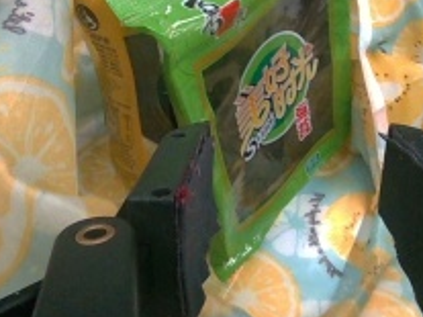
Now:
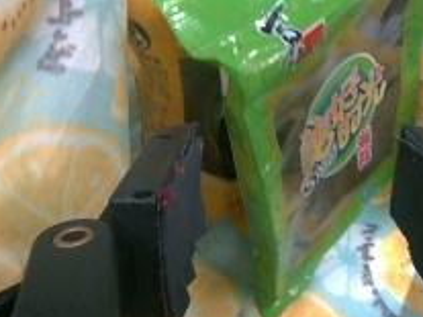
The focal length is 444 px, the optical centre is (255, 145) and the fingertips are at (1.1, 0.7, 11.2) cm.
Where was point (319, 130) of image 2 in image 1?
[254, 99]
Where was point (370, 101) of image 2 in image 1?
[304, 76]
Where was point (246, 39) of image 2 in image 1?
[171, 12]
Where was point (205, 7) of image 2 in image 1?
out of view
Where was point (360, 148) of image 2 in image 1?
[299, 119]
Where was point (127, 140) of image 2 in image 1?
[73, 100]
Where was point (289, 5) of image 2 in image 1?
out of view
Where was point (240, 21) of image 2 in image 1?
out of view
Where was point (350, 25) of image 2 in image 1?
[271, 5]
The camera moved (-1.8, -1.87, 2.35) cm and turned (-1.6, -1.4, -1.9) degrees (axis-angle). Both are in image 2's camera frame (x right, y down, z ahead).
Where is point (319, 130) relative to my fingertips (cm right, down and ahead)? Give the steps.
Match in image 1: (254, 99)
Lens distortion: small
Without the rotation = (254, 99) rotated by (1.6, 1.4, 1.9) degrees = (267, 87)
Shift in x = 267 - 319 = -52 px
Pixels from centre = 267 - 255 = 12 px
Depth = (focal length * move right - pixels from centre * move ahead) / shift = (444 * (-1.8) - 12 * 2.35) / (-52) = (-799.2 - 28.2) / (-52) = -827.4 / (-52) = 15.9 cm
Right of the camera = (x - centre x) * depth / focal length = (319 - 255) * 15.9 / 444 = 2.3 cm
Down from the camera = (y - centre y) * depth / focal length = (130 - 145) * 15.9 / 444 = -0.5 cm
From the fingertips = (right, down, depth) - fingertips = (2.3, -0.5, 15.9) - (1.1, 0.7, 11.2) = (1.2, -1.2, 4.7) cm
Would the fingertips close on that exact spot? no
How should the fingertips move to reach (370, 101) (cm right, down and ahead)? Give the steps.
Match in image 1: (304, 76)
Lens distortion: small
Without the rotation = (304, 76) rotated by (1.6, 1.4, 1.9) degrees = (318, 65)
Shift in x = 318 - 370 = -52 px
Pixels from centre = 318 - 255 = 63 px
Depth = (focal length * move right - pixels from centre * move ahead) / shift = (444 * (-1.8) - 63 * 2.35) / (-52) = (-799.2 - 148.05) / (-52) = -947.25 / (-52) = 18.2 cm
Right of the camera = (x - centre x) * depth / focal length = (370 - 255) * 18.2 / 444 = 4.7 cm
Down from the camera = (y - centre y) * depth / focal length = (101 - 145) * 18.2 / 444 = -1.8 cm
From the fingertips = (right, down, depth) - fingertips = (4.7, -1.8, 18.2) - (1.1, 0.7, 11.2) = (3.6, -2.5, 7.0) cm
Would the fingertips close on that exact spot? no
